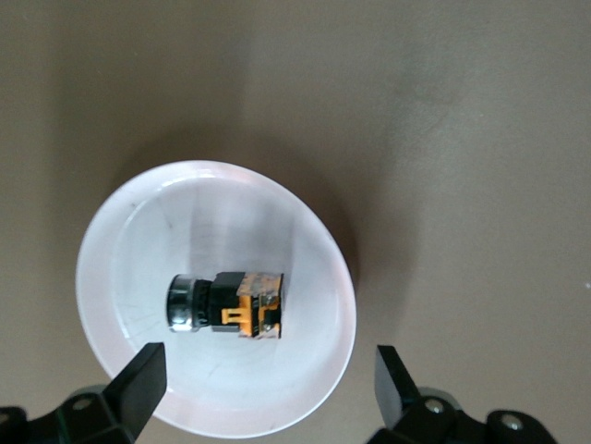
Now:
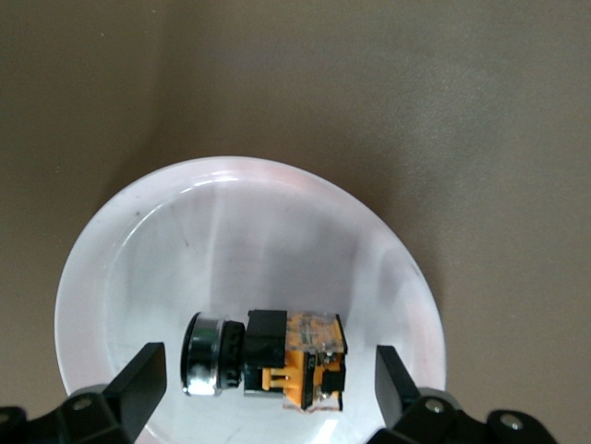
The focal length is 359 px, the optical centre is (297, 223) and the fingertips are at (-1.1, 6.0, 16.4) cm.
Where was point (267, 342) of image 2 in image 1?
[225, 292]
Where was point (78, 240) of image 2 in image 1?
[89, 227]
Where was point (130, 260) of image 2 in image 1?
[130, 239]
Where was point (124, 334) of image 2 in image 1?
[128, 295]
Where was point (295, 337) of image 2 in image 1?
[246, 287]
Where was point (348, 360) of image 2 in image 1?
[286, 302]
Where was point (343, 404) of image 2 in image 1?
[281, 333]
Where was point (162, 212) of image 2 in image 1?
[151, 202]
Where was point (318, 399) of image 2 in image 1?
[264, 330]
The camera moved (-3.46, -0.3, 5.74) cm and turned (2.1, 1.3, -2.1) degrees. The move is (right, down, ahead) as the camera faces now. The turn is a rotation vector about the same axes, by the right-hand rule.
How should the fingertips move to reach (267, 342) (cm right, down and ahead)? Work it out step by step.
Match in image 1: (225, 292)
Lens distortion: small
Without the rotation = (225, 292) rotated by (-2.1, -1.3, 2.1) degrees = (213, 303)
Shift in x = 213 − 267 = -54 px
Pixels from centre = 213 − 297 = -84 px
Depth = (focal length × move right − pixels from centre × move ahead) ÷ shift = (359 × (-3.46) − (-84) × 5.74) ÷ (-54) = (-1242.14 − (-482.16)) ÷ (-54) = -759.98 ÷ (-54) = 14.1 cm
Right of the camera = (x − centre x) × depth ÷ focal length = (267 − 297) × 14.1 ÷ 359 = -1.2 cm
Down from the camera = (y − centre y) × depth ÷ focal length = (342 − 223) × 14.1 ÷ 359 = 4.7 cm
Offset = (right, down, depth) − fingertips = (-1.2, 4.7, 14.1) − (-1.1, 6.0, 16.4) = (-0.1, -1.3, -2.3) cm
Would the fingertips close on that exact spot? maybe
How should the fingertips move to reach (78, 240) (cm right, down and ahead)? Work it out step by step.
Match in image 1: (89, 227)
Lens distortion: small
Without the rotation = (89, 227) rotated by (-2.1, -1.3, 2.1) degrees = (78, 232)
Shift in y = 232 − 240 = -8 px, too small to triangulate
Depth ≈ 16.6 cm
Right of the camera = (x − centre x) × depth ÷ focal length = (78 − 297) × 16.6 ÷ 359 = -10.1 cm
Down from the camera = (y − centre y) × depth ÷ focal length = (240 − 223) × 16.6 ÷ 359 = 0.8 cm
Offset = (right, down, depth) − fingertips = (-10.1, 0.8, 16.6) − (-1.1, 6.0, 16.4) = (-9.0, -5.2, 0.2) cm
Would the fingertips close on that exact spot? no
